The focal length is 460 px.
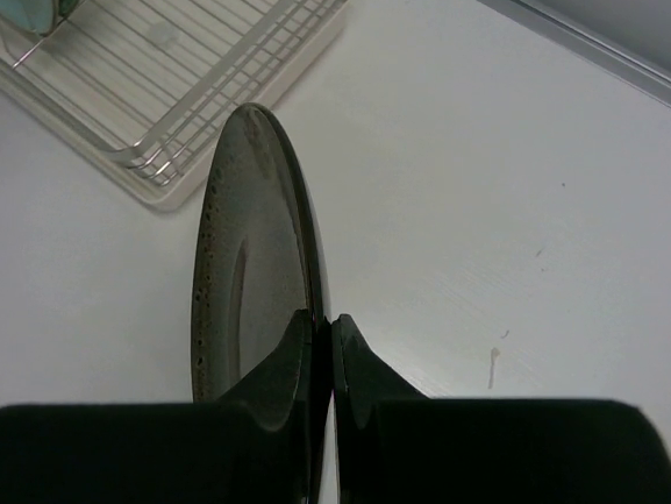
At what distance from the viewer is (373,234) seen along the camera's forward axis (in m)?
0.429

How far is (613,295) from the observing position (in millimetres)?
415

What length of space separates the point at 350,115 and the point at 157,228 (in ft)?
0.719

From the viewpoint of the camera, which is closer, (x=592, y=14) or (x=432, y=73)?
(x=432, y=73)

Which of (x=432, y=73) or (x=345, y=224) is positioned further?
(x=432, y=73)

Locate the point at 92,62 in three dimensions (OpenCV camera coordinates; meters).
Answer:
(-0.248, -0.193, 0.462)

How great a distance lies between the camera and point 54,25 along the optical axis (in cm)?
39.4

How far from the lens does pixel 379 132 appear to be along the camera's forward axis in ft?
1.504

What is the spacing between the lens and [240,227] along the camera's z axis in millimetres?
257

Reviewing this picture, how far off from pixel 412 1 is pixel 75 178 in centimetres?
40.0

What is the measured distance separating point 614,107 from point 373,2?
10.87 inches

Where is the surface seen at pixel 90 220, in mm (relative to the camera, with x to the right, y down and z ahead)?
(-235, -30, 433)

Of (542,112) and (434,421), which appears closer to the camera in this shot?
(434,421)

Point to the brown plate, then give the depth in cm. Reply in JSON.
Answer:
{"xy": [248, 263], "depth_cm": 25.0}

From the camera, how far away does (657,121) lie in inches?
18.24

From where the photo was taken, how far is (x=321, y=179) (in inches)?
17.50

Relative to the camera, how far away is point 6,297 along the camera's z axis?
412mm

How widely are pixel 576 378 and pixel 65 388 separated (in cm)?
44.4
